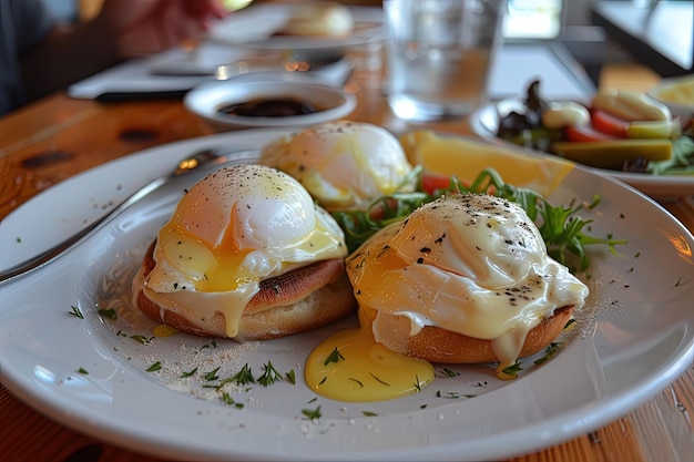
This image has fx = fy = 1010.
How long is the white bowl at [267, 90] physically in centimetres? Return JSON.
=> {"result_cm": 12.6}
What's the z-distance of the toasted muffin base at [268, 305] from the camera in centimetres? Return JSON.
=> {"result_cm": 47.4}
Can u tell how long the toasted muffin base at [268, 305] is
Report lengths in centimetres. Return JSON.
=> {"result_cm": 10.4}
